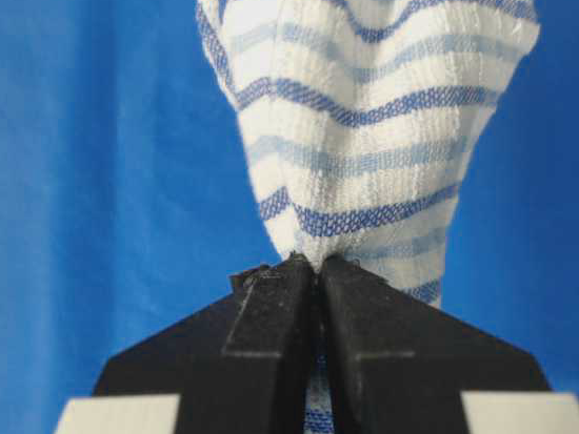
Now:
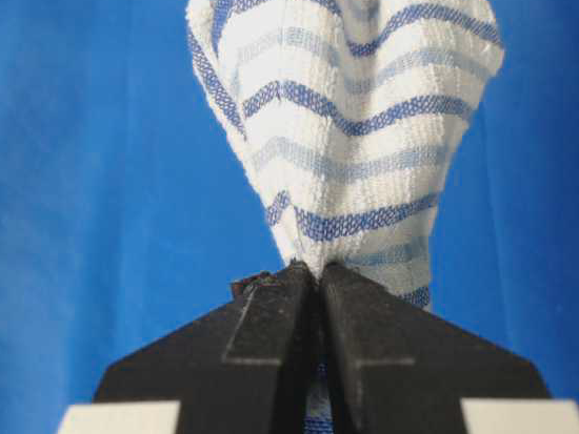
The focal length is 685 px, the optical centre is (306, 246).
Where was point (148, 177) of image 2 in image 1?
[165, 28]
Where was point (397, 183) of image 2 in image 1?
moved
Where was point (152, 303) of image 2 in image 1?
[174, 214]
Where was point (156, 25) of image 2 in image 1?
out of view
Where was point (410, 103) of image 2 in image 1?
moved
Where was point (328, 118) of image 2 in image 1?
moved
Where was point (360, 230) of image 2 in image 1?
moved
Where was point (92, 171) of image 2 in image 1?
[83, 22]
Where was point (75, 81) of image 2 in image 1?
out of view
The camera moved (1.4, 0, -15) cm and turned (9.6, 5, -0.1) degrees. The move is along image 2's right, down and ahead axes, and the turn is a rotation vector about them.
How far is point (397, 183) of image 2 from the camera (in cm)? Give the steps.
In image 1: it moved, so can't triangulate
Depth by eye ≈ 15.1 cm
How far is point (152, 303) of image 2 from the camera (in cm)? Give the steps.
In image 1: (174, 214)
Lens distortion: small
With the camera's turn undone = (174, 214) rotated by (-9.6, -5, 0.1) degrees = (110, 330)
Shift in x = 110 - 152 = -42 px
Pixels from centre = 110 - 306 = -196 px
Depth = (focal length · move right - pixels from centre · move ahead) / shift = (685 · 1.4 - (-196) · (-15)) / (-42) = (959 - 2940) / (-42) = -1981 / (-42) = 47.2 cm
